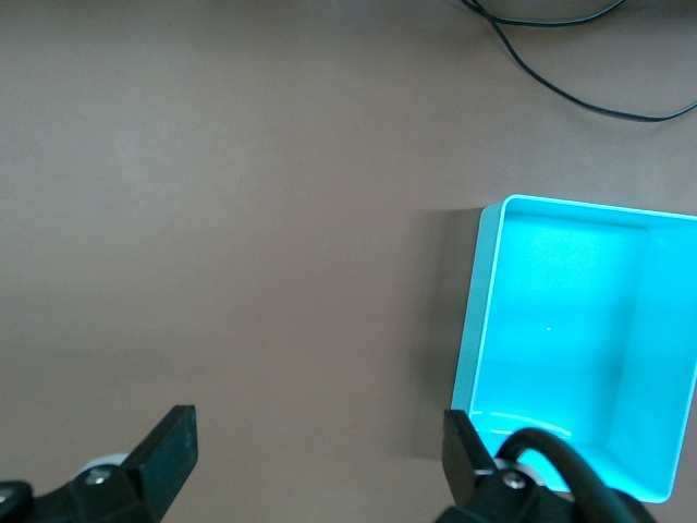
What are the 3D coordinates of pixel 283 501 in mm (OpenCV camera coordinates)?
(-93, 328, 576)

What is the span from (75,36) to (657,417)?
0.847 m

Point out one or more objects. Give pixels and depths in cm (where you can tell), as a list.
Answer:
- blue box (577, 338): 55.5 cm
- cable (541, 80)

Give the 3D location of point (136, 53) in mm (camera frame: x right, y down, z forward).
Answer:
(-263, -257, 512)

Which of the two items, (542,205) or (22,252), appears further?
(22,252)

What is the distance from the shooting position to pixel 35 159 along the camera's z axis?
524 millimetres

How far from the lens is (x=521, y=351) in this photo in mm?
556

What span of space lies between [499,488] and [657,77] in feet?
2.011

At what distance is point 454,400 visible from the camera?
0.546 metres

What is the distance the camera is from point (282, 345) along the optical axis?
1.811 feet

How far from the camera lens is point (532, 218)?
538mm

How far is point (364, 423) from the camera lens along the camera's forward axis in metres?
0.564

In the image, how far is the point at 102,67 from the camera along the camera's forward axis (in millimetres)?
513

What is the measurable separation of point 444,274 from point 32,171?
1.769ft

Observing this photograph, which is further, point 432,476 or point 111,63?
point 432,476

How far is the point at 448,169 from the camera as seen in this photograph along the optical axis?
1.740 ft

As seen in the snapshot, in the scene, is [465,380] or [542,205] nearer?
[542,205]

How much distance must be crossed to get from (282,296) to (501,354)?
0.298 m
